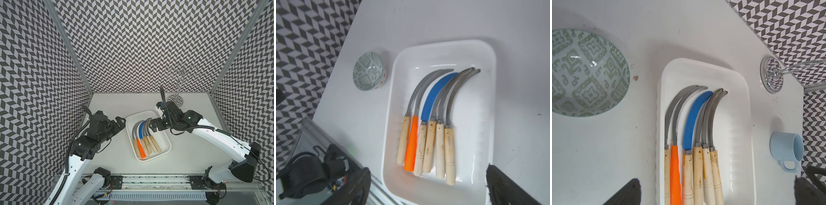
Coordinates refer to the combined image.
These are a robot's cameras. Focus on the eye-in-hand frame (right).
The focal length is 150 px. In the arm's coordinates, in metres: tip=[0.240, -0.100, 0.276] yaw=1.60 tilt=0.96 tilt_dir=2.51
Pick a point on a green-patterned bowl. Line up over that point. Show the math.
Green-patterned bowl: at (573, 73)
Spot straight below the gripper: (615, 149)
Error right in the image ≈ -0.078 m
Error up in the image ≈ 0.117 m
Image right, in the arm's axes = (cos(yaw), sin(yaw)) = (cos(1.60), sin(1.60)) = (-0.029, 1.000)
Image up, in the arm's axes = (-sin(yaw), cos(yaw)) = (-1.000, -0.029)
Move = error right × image right + error up × image up = -0.078 × (-0.029, 1.000) + 0.117 × (-1.000, -0.029) = (-0.115, -0.081) m
Goal = tip + move = (0.240, -0.100) + (-0.115, -0.081) = (0.125, -0.181) m
Distance to move = √((-0.115)² + (-0.081)²) = 0.141 m
Lined up already (within 0.02 m)? 0.141 ≥ 0.02, so no
